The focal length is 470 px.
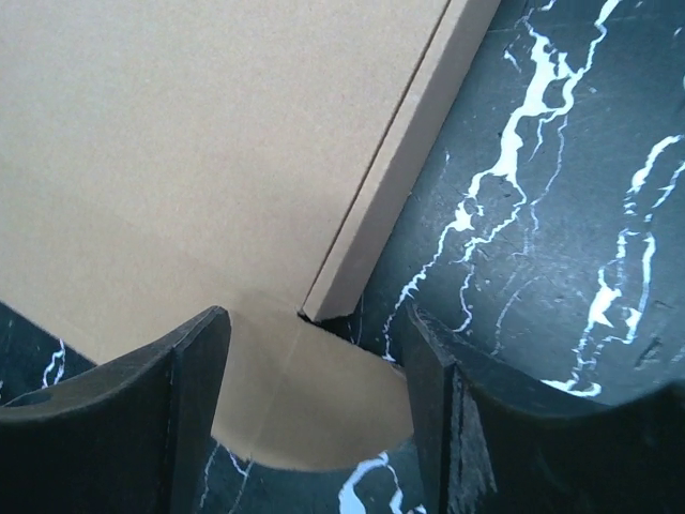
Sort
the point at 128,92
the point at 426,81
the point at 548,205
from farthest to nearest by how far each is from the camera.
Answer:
the point at 548,205
the point at 128,92
the point at 426,81

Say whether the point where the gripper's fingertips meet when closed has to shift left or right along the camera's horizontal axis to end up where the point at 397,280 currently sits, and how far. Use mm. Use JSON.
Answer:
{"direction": "right", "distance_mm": 34}

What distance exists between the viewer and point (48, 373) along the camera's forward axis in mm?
250

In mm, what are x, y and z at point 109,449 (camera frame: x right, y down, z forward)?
(-34, 28, 67)

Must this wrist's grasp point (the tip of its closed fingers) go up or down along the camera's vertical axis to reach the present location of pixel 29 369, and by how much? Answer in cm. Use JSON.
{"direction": "down", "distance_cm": 4.4}

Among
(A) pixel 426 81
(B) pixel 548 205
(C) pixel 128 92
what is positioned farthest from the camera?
(B) pixel 548 205

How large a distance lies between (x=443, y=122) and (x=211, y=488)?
204 mm

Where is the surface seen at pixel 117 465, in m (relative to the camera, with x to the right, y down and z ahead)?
(-0.034, 0.032, 0.069)

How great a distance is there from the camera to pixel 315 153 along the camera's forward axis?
0.15 meters

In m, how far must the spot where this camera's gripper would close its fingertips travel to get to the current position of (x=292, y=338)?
0.01

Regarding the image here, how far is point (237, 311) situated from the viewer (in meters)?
0.16

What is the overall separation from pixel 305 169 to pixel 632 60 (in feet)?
0.48

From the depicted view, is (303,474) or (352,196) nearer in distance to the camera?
(352,196)

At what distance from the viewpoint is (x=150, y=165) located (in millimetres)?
169

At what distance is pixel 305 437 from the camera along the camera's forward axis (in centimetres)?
15.9

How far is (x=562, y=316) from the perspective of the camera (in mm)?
190

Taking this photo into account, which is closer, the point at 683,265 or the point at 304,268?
the point at 304,268

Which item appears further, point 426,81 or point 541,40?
point 541,40

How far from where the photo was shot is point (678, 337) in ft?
0.59

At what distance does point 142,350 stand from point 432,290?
13.2 centimetres

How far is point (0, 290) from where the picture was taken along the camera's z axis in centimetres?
19.0

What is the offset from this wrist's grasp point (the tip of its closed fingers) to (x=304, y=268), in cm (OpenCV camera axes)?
(-0.3, -1.5, 0.4)

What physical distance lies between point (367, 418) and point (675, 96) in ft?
0.57

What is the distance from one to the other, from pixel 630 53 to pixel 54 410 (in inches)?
9.01

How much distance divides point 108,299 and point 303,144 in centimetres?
9.5

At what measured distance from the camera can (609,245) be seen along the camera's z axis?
188mm

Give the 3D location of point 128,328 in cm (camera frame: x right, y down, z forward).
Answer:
(-8.0, 2.7, 17.2)
